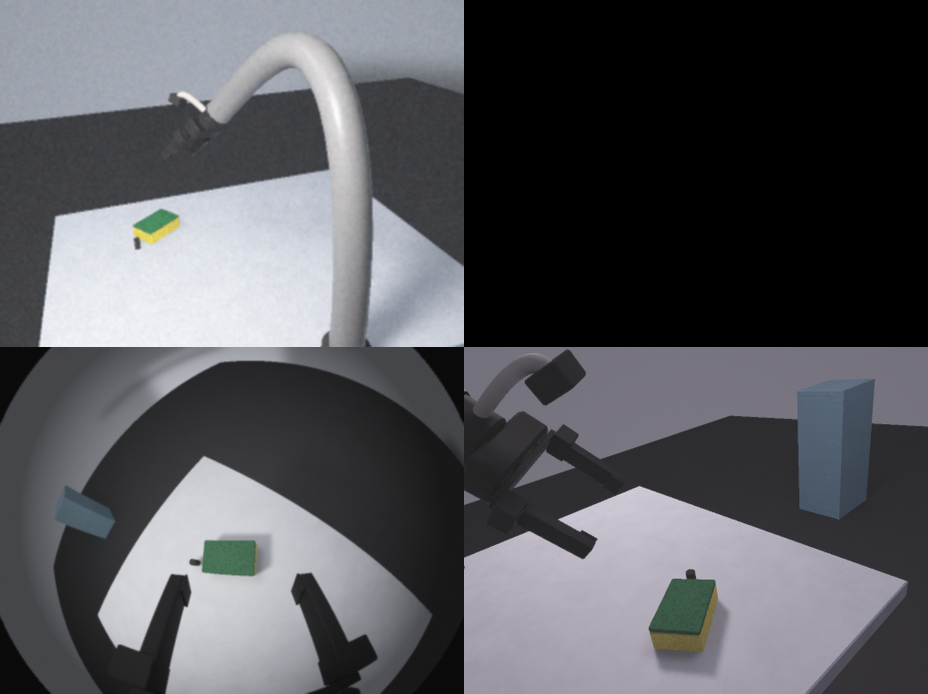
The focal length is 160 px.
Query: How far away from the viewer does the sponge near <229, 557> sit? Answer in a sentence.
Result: From the viewpoint of this photo, the sponge near <229, 557> is 0.303 m away.
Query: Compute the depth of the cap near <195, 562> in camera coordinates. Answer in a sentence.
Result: From the lens, the cap near <195, 562> is about 0.327 m away.
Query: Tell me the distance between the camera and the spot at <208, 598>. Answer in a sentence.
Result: By my estimate, the spot at <208, 598> is 0.322 m from the camera.
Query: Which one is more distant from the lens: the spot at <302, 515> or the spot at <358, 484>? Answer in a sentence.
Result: Of the two, the spot at <302, 515> and the spot at <358, 484>, the farther is the spot at <358, 484>.
